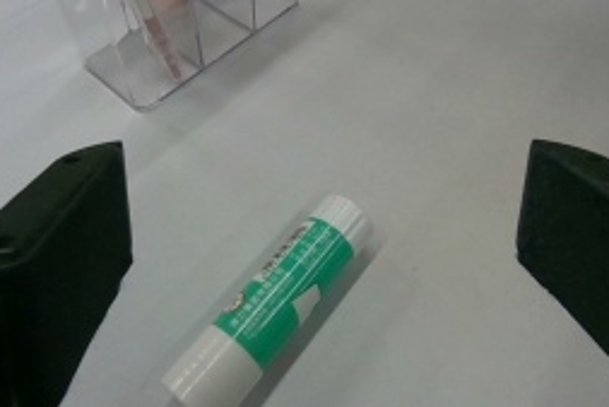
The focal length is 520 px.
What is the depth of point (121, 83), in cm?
26.3
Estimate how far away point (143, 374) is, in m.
0.193
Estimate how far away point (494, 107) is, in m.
0.274
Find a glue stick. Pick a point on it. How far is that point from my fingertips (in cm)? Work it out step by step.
Where the fingertips would meet: at (328, 167), depth ≈ 11.4 cm
Glue stick: at (215, 374), depth ≈ 17.1 cm
Forward = object depth − fingertip depth = 17.1 − 11.4 = 5.7 cm
Right of the fingertips ≈ -3.2 cm
Down from the fingertips ≈ 7.2 cm
Total distance = √(forward² + right² + down²) = √(5.7² + (-3.2)² + 7.2²) = 9.7 cm
